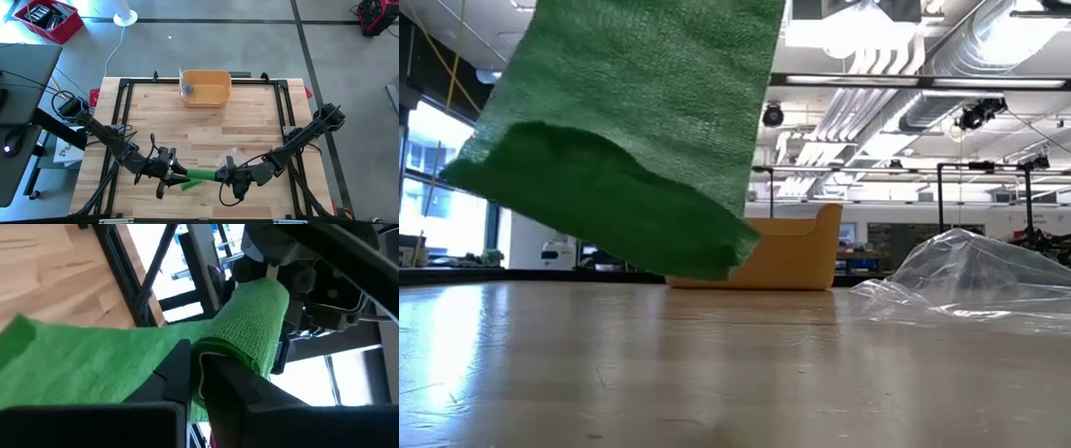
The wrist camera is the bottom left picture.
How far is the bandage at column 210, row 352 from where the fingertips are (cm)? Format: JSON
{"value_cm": 1.7}
